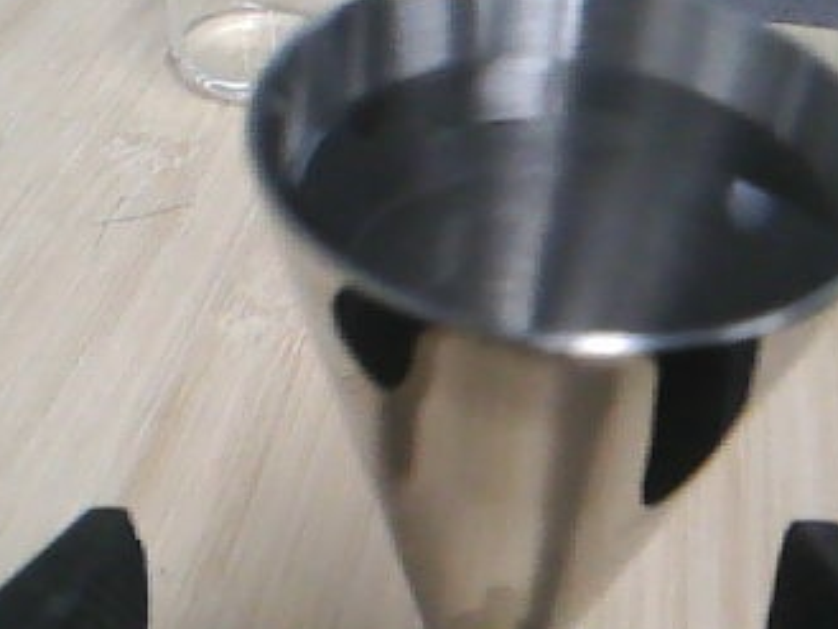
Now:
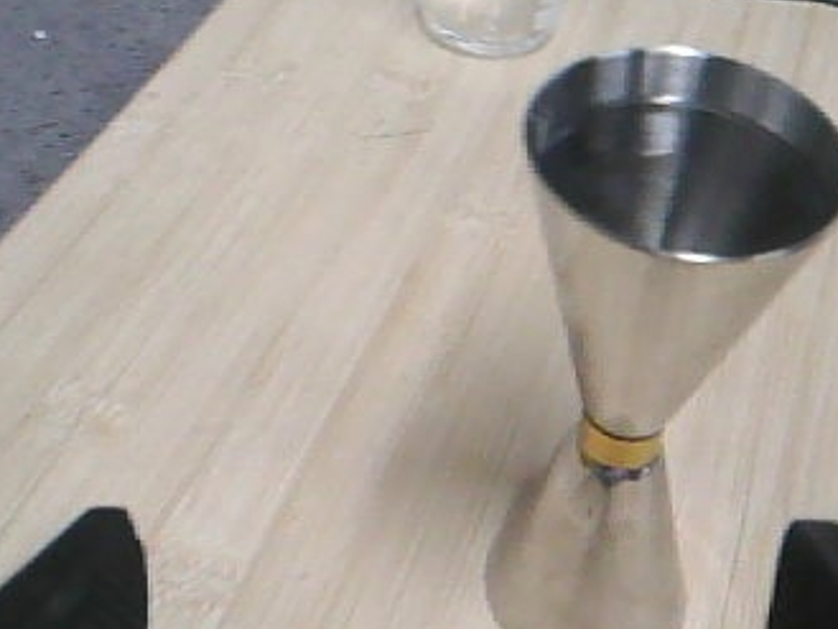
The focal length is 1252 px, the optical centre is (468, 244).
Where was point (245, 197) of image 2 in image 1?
out of view
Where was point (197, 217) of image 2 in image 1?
out of view
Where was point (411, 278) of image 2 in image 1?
[169, 411]
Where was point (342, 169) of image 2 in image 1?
[67, 269]
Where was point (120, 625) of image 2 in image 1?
on the gripper
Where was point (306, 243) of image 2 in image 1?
[13, 379]
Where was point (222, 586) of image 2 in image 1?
out of view
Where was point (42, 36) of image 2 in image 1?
out of view
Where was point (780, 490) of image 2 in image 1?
out of view
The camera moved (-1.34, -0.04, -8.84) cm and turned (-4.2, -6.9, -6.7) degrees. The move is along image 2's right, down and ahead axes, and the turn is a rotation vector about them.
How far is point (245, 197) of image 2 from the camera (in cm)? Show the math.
Match in image 1: out of view, so can't triangulate
Estimated depth ≈ 33.3 cm
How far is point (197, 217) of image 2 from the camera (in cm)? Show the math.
Match in image 1: out of view, so can't triangulate
Estimated depth ≈ 32.6 cm
